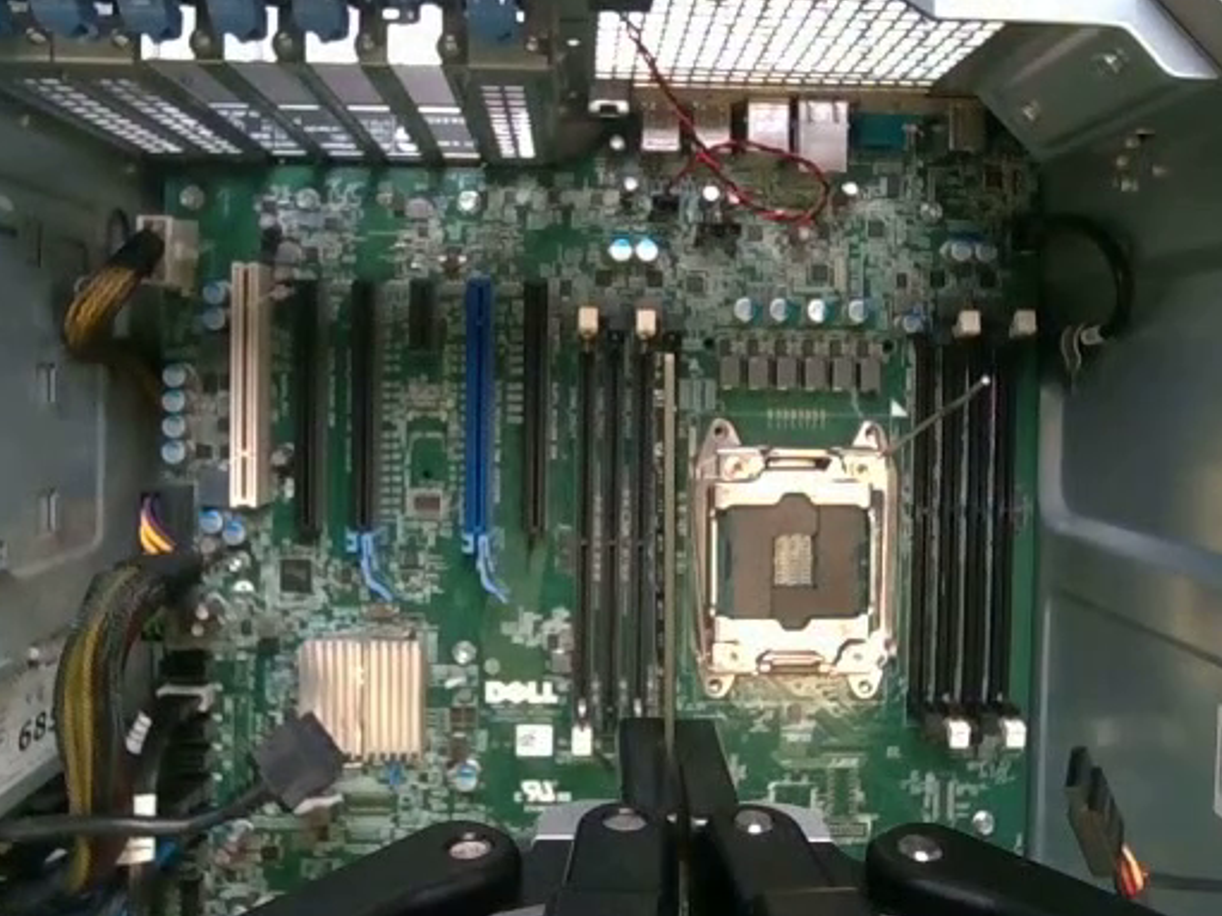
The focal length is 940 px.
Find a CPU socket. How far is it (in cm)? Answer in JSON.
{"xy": [795, 527], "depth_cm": 34.7}
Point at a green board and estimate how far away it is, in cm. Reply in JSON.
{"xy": [816, 747], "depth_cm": 35.1}
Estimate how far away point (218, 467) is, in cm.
34.3
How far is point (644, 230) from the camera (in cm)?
34.7
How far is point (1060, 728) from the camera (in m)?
0.334
